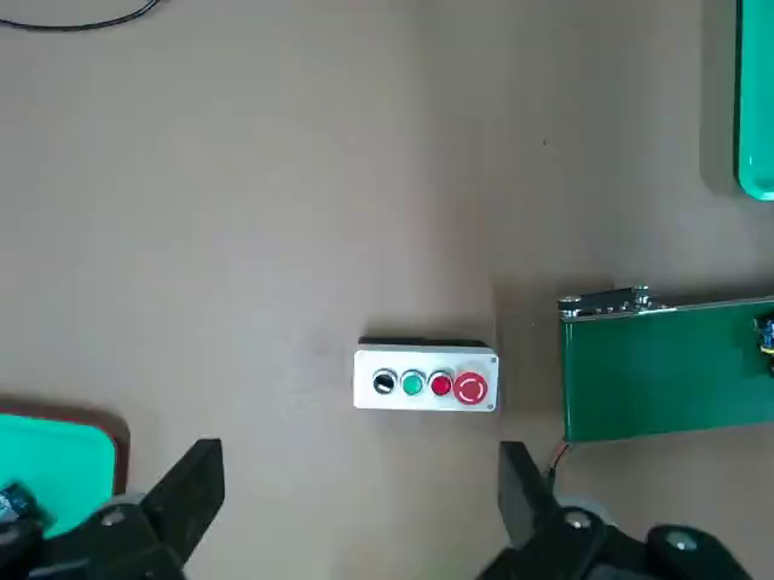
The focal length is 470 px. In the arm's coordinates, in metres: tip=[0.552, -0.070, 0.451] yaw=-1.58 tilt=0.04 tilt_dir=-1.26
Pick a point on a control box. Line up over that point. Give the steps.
Control box: pixel (425, 381)
Spot straight below the gripper: (376, 295)
Gap right in the image ≈ 0.056 m
Gap up in the image ≈ -0.092 m
Image right, in the arm's axes = (cos(yaw), sin(yaw)) = (cos(-1.58), sin(-1.58)) = (-0.009, -1.000)
Image up, in the arm's axes = (-sin(yaw), cos(yaw)) = (1.000, -0.009)
Move = gap right · image right + gap up · image up = 0.056 · (-0.009, -1.000) + (-0.092) · (1.000, -0.009) = (-0.093, -0.055) m
Goal = tip + move = (0.552, -0.070) + (-0.093, -0.055) = (0.459, -0.125) m
Distance to move = √((-0.093)² + (-0.055)²) = 0.108 m
Already lined up (within 0.02 m)? 0.108 ≥ 0.02, so no
